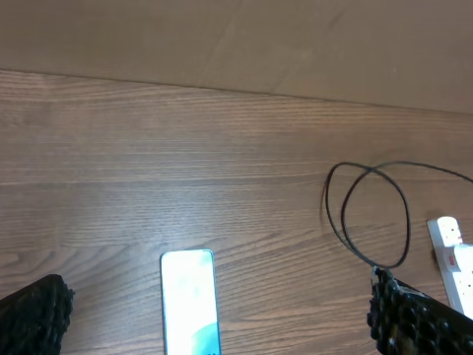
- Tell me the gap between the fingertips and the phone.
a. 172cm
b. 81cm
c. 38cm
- c
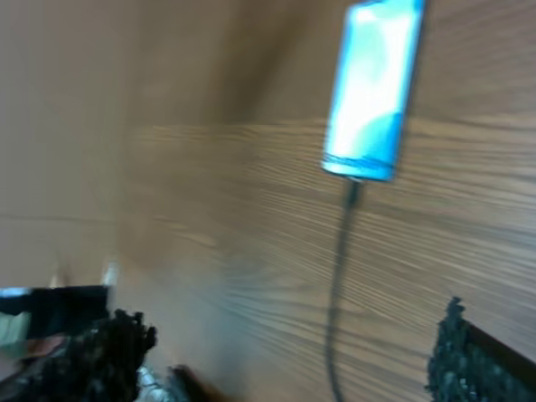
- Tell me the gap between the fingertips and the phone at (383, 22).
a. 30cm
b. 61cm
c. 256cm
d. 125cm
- a
